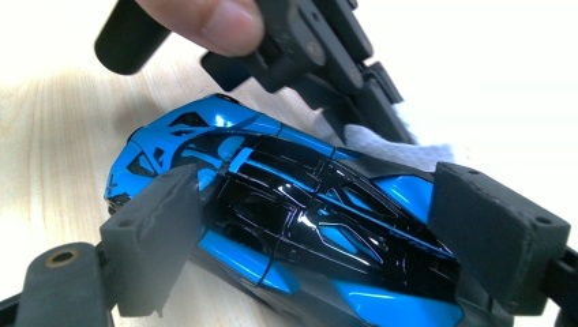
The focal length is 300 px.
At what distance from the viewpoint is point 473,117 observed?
0.16 m

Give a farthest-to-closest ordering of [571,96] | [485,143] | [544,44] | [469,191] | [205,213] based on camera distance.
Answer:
[544,44] → [571,96] → [485,143] → [205,213] → [469,191]

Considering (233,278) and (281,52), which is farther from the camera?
(233,278)

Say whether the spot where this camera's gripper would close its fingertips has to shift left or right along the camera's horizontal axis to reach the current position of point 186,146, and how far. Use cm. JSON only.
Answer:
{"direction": "left", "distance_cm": 5.1}

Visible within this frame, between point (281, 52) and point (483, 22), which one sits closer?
point (281, 52)

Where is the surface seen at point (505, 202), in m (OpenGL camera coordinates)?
(0.047, -0.009, -0.063)

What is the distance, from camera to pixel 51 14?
0.23m

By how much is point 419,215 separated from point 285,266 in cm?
4.7

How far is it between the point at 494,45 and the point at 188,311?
0.804 ft

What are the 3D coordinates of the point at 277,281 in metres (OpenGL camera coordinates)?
(-0.003, -0.036, -0.091)

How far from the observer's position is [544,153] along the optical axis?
14.9 cm

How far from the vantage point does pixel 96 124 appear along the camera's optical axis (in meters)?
0.16

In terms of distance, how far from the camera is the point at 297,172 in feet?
0.33

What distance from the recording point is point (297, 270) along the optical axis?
0.298 feet

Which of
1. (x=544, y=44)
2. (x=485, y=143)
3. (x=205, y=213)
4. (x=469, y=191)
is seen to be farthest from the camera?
(x=544, y=44)

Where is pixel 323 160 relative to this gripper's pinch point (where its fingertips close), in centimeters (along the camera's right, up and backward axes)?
(0.4, 0.8, 0.5)

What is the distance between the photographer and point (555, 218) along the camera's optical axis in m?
0.06

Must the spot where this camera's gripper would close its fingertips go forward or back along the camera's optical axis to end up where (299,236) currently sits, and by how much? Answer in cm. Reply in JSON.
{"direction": "back", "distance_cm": 2.1}

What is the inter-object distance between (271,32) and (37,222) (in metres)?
0.13

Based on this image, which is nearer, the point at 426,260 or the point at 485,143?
the point at 426,260

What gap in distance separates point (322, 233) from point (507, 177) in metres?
0.11

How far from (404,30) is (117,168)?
20.7 cm

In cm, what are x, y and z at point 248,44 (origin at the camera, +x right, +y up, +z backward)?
(-1.1, 3.2, -8.0)

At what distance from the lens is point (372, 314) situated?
8.2cm

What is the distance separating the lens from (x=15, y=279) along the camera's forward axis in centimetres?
11.1

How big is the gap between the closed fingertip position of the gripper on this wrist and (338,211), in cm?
2.1

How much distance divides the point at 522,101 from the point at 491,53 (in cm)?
4.7
